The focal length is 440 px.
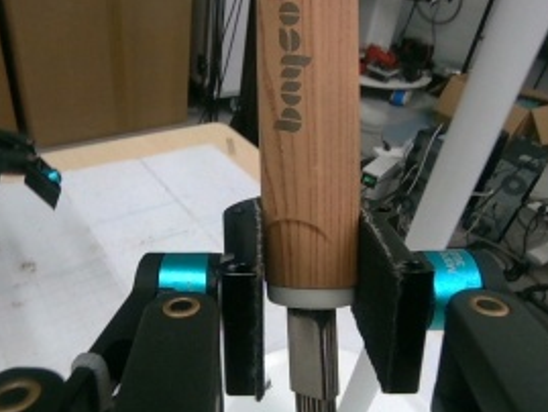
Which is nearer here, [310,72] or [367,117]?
[310,72]

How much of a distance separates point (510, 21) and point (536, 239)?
1992 mm

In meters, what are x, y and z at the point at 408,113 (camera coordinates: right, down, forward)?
(0.840, -0.578, 2.817)

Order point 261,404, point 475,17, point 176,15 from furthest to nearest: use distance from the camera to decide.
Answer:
point 475,17 → point 176,15 → point 261,404

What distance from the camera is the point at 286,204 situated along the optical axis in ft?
0.305

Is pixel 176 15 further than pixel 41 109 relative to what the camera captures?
Yes

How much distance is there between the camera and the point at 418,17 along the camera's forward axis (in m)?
3.260

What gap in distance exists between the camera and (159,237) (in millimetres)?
543

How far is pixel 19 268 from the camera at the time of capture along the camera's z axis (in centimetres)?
46.7

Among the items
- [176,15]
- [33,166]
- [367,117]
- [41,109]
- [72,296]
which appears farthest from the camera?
[367,117]

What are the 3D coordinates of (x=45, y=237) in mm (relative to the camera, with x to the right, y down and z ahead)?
(-271, 38, 513)

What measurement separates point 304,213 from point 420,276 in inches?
1.10

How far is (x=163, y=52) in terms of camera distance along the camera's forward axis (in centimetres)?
195.9

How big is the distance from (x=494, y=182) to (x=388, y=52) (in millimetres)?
1627

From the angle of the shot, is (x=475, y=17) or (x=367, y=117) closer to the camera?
(x=367, y=117)

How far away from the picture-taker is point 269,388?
379 millimetres

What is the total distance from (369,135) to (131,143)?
1916 mm

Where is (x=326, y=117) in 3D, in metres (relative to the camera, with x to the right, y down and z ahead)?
(0.011, -0.018, 0.091)

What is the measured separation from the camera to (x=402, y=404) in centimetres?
37.7

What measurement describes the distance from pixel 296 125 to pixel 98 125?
2.036 m

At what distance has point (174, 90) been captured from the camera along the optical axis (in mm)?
2089

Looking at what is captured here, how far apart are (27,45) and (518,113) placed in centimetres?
231.2

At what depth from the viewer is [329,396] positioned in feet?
0.298
